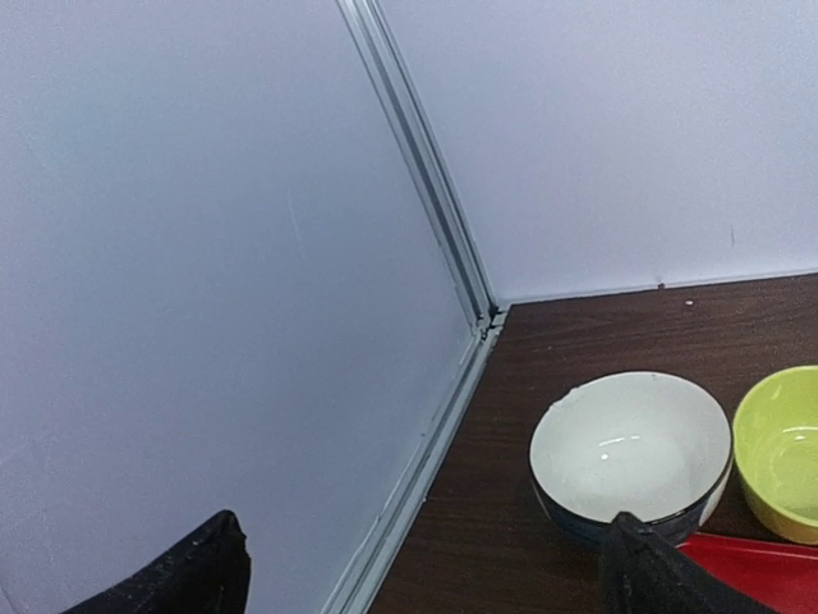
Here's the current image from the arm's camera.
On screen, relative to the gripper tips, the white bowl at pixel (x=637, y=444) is higher.
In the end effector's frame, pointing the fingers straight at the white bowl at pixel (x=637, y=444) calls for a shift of 13.6 centimetres right and 8.6 centimetres down.
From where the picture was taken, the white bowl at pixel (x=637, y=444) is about 24.3 centimetres away.
